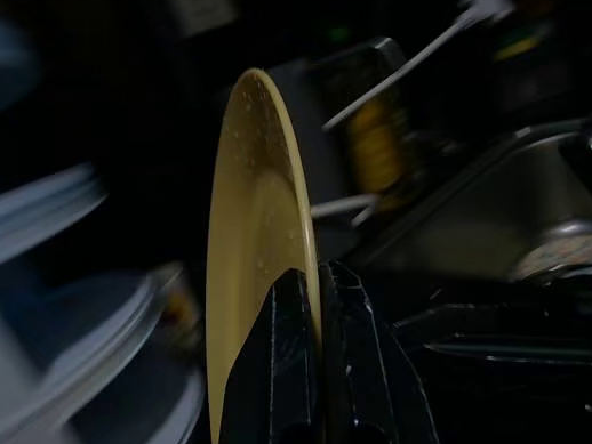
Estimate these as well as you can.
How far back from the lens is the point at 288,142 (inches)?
It's about 4.4 in away.

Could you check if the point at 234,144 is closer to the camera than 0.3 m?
Yep.

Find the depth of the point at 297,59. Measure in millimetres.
Its depth is about 510 mm.

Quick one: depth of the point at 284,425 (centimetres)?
Depth: 6.4 cm.

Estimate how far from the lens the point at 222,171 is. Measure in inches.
Looks like 9.1 in.

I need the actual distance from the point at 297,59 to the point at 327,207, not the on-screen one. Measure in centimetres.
Straight line: 16.5 cm.

